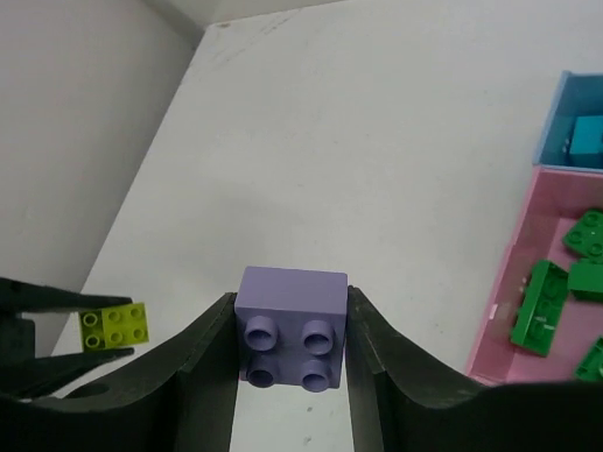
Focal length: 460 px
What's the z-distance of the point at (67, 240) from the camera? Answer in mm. 841 mm
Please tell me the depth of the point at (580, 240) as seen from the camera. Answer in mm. 318 mm
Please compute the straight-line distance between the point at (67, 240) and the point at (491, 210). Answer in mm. 742 mm
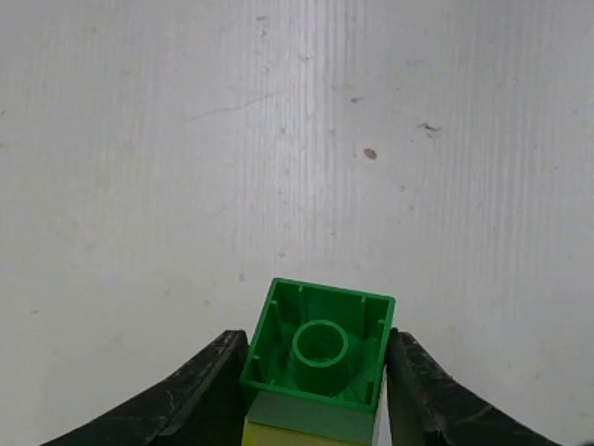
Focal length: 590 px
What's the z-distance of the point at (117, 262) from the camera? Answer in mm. 276 mm
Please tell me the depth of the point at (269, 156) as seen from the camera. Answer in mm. 266 mm
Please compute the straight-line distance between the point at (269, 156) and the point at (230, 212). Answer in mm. 30 mm
